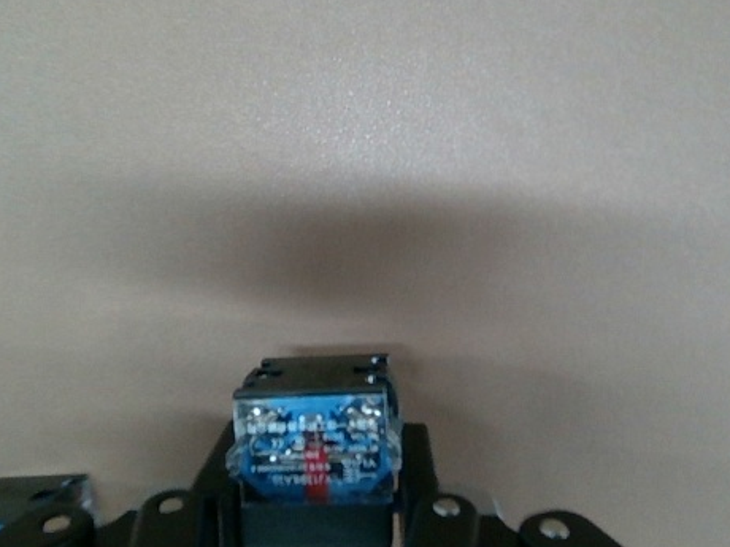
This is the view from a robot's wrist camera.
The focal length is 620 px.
**Tell me how far into the scene the red button seen at (x=311, y=465) sits, measured from the camera. In millimetres, please. Answer in a sentence.**
The image puts the red button seen at (x=311, y=465) at a depth of 133 millimeters.

**Can you see whether pixel (x=581, y=24) or pixel (x=276, y=485) is farther from the camera? Answer in a sentence.**
As for pixel (x=581, y=24) and pixel (x=276, y=485), the farther away is pixel (x=581, y=24).

**is pixel (x=57, y=473) closer than 100 millimeters to the camera
Return a boolean.**
false

**Compute the depth of pixel (x=140, y=133) in camera coordinates. In millimetres, please. Answer in a sentence.**
From the lens, pixel (x=140, y=133) is about 173 millimeters away.

**how about pixel (x=492, y=275), is it farther than 99 millimeters from the camera
Return a boolean.**
true

**So how far away from us is pixel (x=694, y=382) in this picture? In millimetres, please. Answer in a sentence.**
The depth of pixel (x=694, y=382) is 174 millimeters.

**Quick one: depth of pixel (x=119, y=202)? In millimetres, please. Answer in a sentence.**
Seen from the camera, pixel (x=119, y=202) lies at a depth of 176 millimeters.

